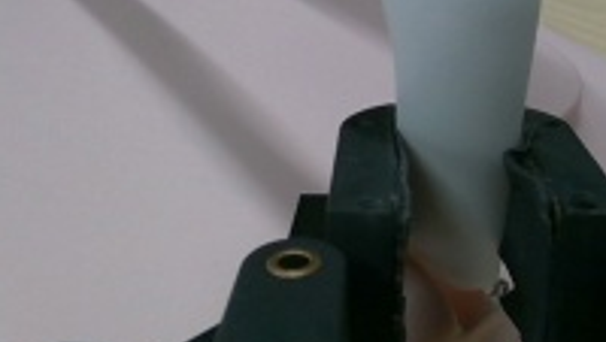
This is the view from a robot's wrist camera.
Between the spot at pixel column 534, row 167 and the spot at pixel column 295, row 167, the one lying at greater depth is the spot at pixel column 295, row 167.
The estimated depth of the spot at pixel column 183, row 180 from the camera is 5.2 inches.
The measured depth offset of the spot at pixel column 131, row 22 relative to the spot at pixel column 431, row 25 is 4.3 inches.
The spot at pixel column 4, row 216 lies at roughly 5.0 inches from the camera.
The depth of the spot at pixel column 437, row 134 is 3.4 inches.
